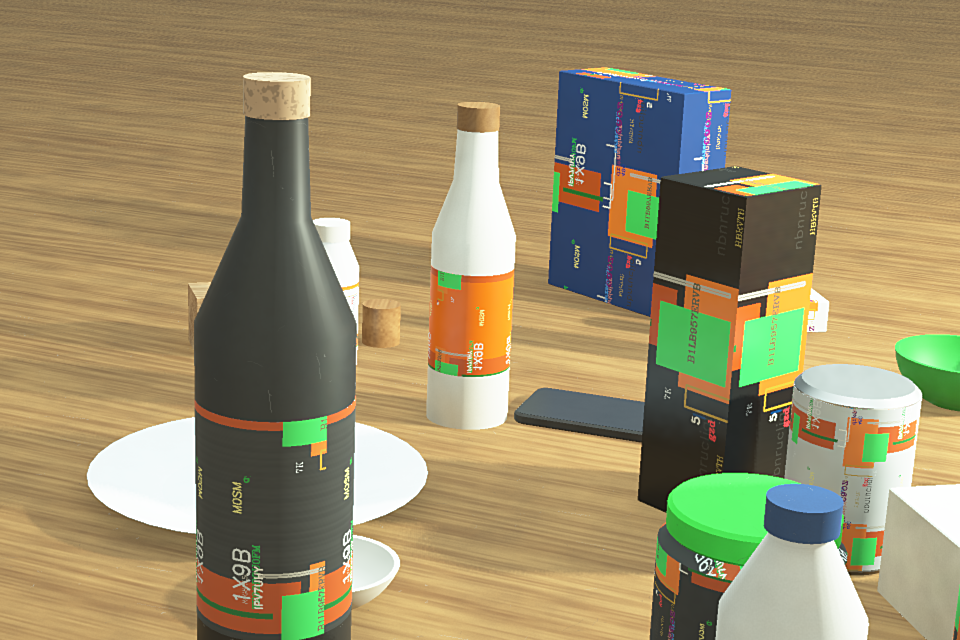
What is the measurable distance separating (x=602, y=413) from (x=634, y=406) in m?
0.031

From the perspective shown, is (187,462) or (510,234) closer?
(187,462)

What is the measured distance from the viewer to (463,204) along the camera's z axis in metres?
1.134

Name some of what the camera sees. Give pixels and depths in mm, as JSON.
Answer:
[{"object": "cylinder", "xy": [381, 323], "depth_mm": 1346}]

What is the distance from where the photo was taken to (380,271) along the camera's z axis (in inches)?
62.79

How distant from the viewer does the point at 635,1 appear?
15.443 feet

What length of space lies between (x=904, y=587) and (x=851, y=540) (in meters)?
0.052

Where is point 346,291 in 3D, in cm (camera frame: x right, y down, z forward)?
(-10.5, -2.2, 127.3)

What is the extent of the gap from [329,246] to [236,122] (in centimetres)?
119.1

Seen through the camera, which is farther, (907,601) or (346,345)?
(907,601)

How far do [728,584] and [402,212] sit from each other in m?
1.184

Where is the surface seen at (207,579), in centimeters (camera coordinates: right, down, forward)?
(-12.9, 12.3, 76.8)

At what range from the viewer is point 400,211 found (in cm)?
186.2

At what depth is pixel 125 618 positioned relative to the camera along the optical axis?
0.866m

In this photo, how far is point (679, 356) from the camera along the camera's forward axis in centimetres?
100.3

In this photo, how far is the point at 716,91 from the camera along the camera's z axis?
142.6 centimetres

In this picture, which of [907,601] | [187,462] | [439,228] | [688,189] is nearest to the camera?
[907,601]

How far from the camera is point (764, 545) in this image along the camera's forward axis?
63.9 centimetres
